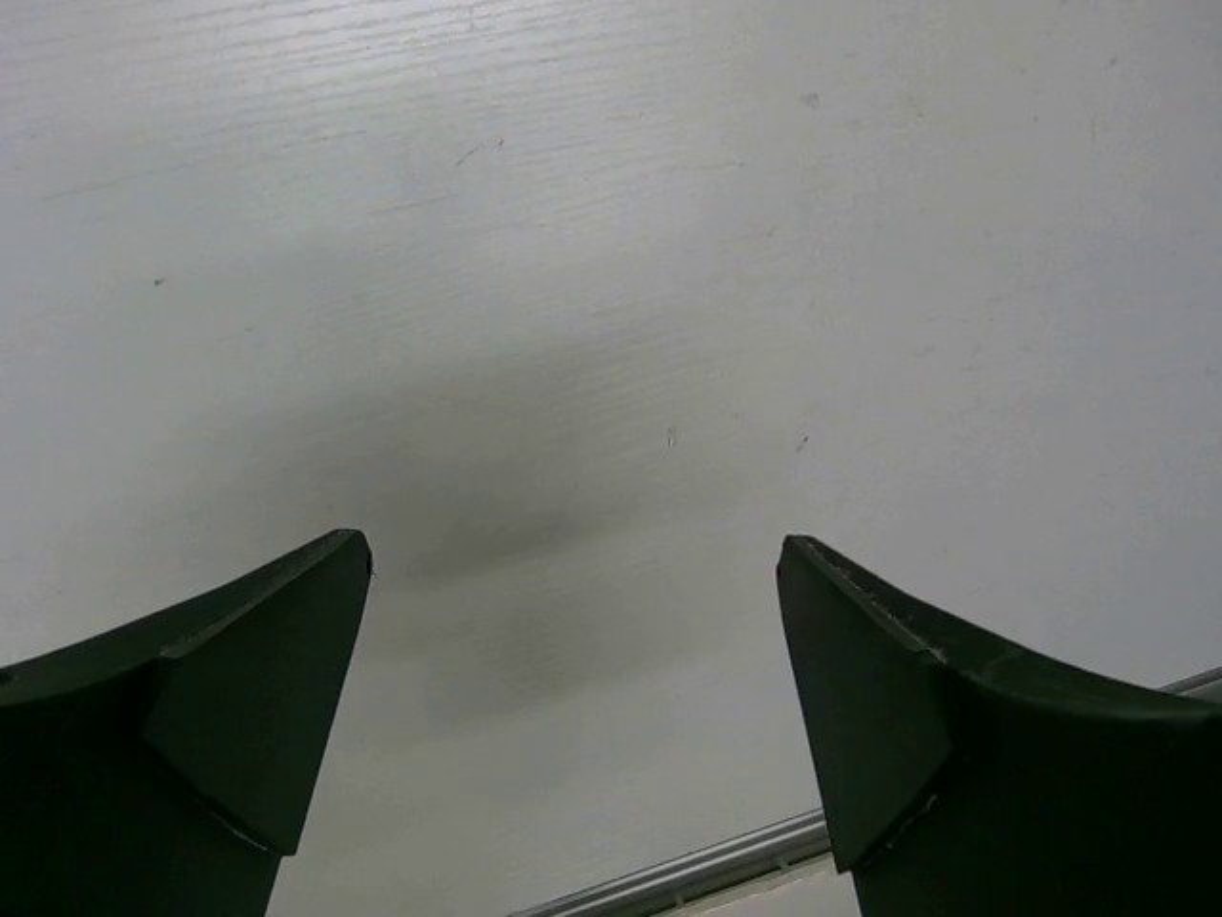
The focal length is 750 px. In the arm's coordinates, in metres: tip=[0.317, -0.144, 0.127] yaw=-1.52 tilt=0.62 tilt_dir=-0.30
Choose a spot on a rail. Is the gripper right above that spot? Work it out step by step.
Rail: pixel (707, 870)
Where the gripper would land: (504, 417)
Gap right in the picture ≈ 0.086 m
Gap up in the picture ≈ -0.223 m
Picture right, in the arm's axes = (cos(yaw), sin(yaw)) = (cos(-1.52), sin(-1.52)) = (0.051, -0.999)
Picture up, in the arm's axes = (-sin(yaw), cos(yaw)) = (0.999, 0.051)
Move = gap right × picture right + gap up × picture up = 0.086 × (0.051, -0.999) + (-0.223) × (0.999, 0.051) = (-0.218, -0.097) m
Goal = tip + move = (0.317, -0.144) + (-0.218, -0.097) = (0.099, -0.241) m
Distance to move = √((-0.218)² + (-0.097)²) = 0.239 m
Lined up (within 0.02 m)? 0.239 ≥ 0.02, so no
